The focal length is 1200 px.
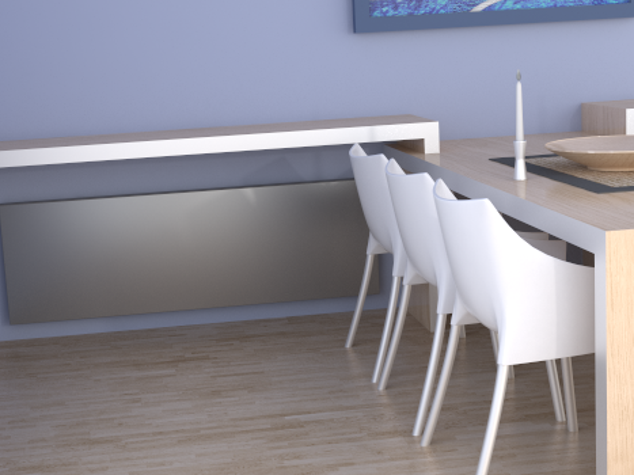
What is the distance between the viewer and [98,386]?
14.1ft

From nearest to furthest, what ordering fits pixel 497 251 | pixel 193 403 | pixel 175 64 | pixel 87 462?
pixel 497 251 → pixel 87 462 → pixel 193 403 → pixel 175 64

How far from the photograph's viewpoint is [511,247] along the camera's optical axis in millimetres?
3030

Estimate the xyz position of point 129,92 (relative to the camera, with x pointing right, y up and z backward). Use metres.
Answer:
(-0.77, 0.60, -4.94)

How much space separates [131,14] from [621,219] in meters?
2.54

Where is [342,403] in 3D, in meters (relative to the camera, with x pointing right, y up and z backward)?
(0.08, -0.55, -3.99)

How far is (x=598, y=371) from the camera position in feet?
9.86

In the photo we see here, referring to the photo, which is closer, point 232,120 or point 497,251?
point 497,251

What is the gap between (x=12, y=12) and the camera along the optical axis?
15.8ft

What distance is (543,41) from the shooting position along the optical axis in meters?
5.21

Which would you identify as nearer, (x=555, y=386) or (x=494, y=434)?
(x=494, y=434)

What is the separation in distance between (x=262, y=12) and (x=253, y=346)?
1.38m

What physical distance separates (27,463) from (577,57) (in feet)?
9.79

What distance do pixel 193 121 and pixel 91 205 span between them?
550 mm

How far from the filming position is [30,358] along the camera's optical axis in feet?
15.5

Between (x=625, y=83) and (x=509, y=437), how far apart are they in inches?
88.8

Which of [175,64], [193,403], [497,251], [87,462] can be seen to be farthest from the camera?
[175,64]

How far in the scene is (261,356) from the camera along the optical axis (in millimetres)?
4606

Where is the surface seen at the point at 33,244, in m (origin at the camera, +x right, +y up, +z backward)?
(-1.17, -0.03, -4.90)

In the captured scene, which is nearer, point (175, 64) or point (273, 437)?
point (273, 437)

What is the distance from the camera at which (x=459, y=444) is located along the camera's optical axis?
11.7 feet

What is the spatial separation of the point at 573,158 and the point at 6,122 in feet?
7.61

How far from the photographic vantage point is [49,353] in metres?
4.79
